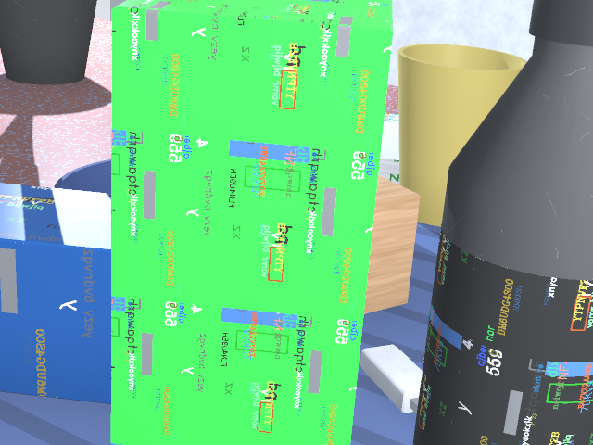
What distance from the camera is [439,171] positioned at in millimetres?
622

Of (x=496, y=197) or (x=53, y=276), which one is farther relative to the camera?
(x=53, y=276)

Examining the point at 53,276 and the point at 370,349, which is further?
the point at 370,349

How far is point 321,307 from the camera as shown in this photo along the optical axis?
0.28m

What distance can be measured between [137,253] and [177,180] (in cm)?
2.6

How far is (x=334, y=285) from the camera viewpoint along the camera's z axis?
28.2 centimetres

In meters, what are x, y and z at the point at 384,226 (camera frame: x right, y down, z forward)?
(0.045, 0.002, 0.495)

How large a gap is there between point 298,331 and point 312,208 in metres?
0.04

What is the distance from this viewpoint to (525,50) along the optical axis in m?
3.50

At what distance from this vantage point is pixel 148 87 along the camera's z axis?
26.6 cm

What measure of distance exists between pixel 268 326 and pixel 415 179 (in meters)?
0.36

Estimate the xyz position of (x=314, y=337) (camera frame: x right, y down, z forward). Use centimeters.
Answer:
(0.5, 3.4, 28.8)

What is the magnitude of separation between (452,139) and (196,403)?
353 mm

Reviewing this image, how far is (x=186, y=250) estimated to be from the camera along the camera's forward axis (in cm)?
28.2

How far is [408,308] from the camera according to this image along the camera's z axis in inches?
20.39

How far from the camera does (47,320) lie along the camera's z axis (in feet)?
1.30
